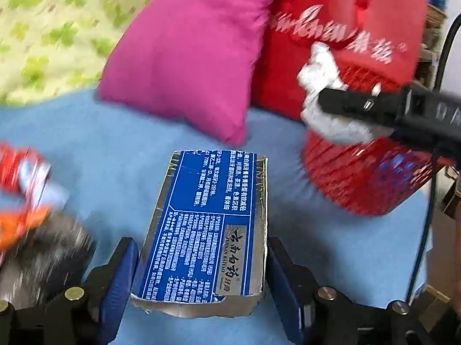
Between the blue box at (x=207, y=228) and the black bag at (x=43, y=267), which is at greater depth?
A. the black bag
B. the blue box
A. the black bag
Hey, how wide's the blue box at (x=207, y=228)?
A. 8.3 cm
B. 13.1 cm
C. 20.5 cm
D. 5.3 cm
D. 5.3 cm
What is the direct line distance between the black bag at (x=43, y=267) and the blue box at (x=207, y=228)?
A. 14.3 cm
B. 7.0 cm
A. 14.3 cm
